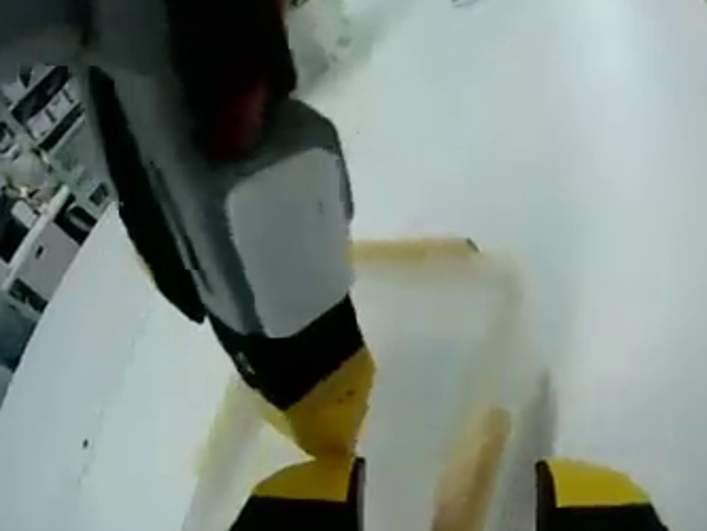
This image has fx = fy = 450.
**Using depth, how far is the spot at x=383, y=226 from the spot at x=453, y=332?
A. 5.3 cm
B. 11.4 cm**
B

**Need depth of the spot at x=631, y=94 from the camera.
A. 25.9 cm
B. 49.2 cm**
A

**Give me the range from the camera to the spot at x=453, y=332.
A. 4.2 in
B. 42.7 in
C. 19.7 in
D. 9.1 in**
D

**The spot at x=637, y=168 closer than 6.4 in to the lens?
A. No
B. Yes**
A

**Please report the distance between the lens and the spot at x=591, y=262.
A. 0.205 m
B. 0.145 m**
A

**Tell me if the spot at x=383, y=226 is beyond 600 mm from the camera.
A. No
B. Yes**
A

